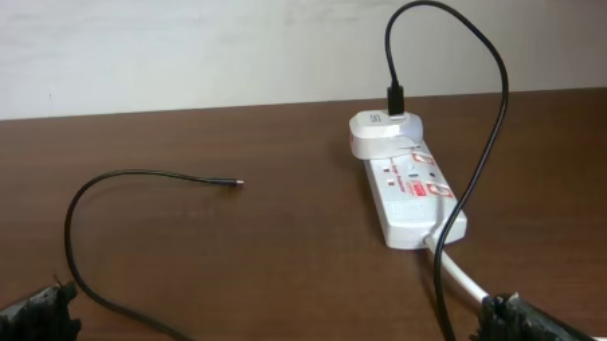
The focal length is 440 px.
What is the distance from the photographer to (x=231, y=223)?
0.394 meters

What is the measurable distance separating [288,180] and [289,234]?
0.084 m

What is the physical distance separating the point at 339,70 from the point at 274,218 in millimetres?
278

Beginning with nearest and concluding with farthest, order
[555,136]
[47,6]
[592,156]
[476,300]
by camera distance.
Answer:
[476,300] → [592,156] → [555,136] → [47,6]

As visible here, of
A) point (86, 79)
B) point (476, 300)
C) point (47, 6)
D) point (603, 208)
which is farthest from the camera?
point (86, 79)

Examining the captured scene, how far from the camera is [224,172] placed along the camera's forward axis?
470mm

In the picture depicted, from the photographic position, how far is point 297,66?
1.944 feet

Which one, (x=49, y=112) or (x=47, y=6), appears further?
(x=49, y=112)

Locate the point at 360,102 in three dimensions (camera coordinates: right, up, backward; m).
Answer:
(0.079, 0.095, -0.609)

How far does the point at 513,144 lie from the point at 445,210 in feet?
0.617

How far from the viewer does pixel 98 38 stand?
1.849 ft

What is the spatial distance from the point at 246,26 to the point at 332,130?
18.0 cm

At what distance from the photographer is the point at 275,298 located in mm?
319

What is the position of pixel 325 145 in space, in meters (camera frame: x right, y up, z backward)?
(0.025, 0.029, -0.511)

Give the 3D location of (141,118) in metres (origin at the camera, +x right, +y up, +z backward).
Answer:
(-0.228, 0.073, -0.601)

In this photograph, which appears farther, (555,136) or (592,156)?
(555,136)

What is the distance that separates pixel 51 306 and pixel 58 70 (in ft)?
1.976

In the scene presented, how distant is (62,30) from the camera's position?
0.557 m

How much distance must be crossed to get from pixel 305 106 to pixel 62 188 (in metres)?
0.322

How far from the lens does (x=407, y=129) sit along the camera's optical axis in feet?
1.458

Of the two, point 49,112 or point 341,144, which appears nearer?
point 341,144

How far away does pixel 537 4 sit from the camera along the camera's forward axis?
55.6 centimetres

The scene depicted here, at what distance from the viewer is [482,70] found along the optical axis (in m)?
0.600
